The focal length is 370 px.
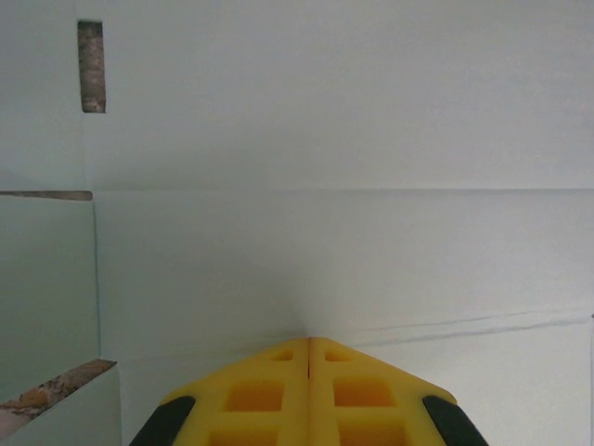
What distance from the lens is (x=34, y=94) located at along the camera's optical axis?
80 mm

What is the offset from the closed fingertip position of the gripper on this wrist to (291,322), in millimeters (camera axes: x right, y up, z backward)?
(-4, 10, 0)

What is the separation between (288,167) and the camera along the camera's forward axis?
91mm

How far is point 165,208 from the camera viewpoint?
0.279 feet

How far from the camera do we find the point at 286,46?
91mm

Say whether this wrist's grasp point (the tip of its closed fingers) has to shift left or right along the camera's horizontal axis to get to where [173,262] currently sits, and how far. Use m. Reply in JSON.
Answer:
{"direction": "left", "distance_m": 0.032}

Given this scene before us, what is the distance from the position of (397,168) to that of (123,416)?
93 millimetres

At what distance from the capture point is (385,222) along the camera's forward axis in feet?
0.321

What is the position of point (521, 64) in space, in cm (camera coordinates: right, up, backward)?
(6.5, 4.7, -10.6)

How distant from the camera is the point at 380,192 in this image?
98 millimetres

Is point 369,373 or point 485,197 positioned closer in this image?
point 369,373

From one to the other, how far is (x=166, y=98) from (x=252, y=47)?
0.025 meters

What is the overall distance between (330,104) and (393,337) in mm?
64

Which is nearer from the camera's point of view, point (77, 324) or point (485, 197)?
point (77, 324)

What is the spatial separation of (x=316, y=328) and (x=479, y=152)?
0.068 meters

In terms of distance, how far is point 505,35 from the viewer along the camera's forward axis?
0.105m

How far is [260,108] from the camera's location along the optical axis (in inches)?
3.53

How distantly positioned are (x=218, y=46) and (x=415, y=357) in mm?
97

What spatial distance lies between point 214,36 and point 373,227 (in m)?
0.062

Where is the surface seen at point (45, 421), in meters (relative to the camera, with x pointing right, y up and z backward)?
(-0.058, -0.045, -0.081)

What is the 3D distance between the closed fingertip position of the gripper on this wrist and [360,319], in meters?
0.018

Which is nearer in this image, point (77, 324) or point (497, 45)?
point (77, 324)

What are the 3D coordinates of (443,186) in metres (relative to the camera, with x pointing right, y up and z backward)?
(0.040, 0.010, -0.102)

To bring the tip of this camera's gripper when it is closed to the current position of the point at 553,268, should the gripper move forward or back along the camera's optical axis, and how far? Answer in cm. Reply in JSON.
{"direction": "forward", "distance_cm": 1.8}

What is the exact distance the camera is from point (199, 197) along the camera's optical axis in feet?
0.284
